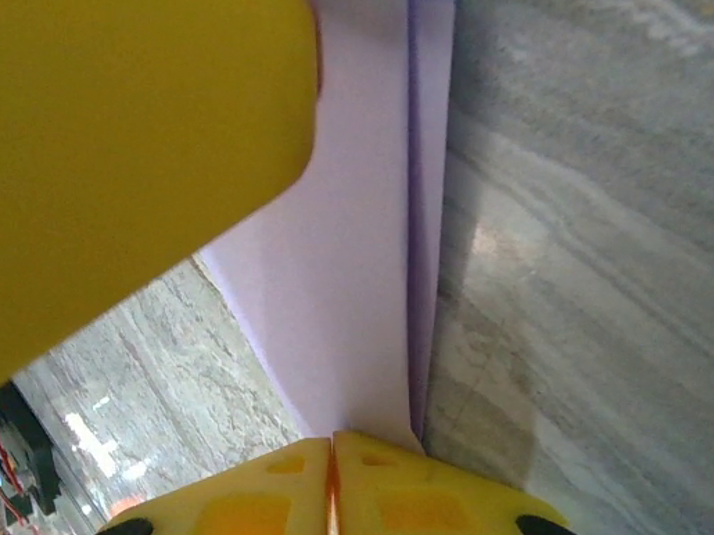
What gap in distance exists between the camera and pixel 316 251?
7.9 centimetres

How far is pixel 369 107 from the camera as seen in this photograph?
0.064m

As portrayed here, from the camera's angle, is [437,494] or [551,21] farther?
[437,494]

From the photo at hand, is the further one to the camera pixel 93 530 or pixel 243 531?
pixel 93 530

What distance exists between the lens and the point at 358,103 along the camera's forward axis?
6.4 centimetres

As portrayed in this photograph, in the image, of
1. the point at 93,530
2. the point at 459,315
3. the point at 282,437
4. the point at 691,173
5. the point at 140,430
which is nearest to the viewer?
the point at 691,173

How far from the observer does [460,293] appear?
2.66 inches

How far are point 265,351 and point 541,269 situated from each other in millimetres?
57

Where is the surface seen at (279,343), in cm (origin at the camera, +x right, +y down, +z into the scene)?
(-1.4, 1.3, 9.5)

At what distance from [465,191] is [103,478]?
22.6 centimetres

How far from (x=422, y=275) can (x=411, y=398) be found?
20 millimetres

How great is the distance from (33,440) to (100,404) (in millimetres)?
136

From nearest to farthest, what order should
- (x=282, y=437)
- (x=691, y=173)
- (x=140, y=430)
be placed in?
(x=691, y=173), (x=282, y=437), (x=140, y=430)

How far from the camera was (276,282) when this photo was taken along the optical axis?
0.089 m

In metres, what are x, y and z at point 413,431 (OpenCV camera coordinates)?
(0.008, 0.024, 0.080)

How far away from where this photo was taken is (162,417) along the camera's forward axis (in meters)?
0.152

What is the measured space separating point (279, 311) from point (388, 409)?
0.025 meters

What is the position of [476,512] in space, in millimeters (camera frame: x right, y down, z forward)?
(14, 29, 66)

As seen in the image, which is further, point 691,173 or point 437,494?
point 437,494

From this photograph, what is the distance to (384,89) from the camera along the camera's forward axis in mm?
62

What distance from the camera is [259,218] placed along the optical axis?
0.086m

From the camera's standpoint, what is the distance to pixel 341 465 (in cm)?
7.8

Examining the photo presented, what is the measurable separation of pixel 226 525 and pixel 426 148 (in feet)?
0.181
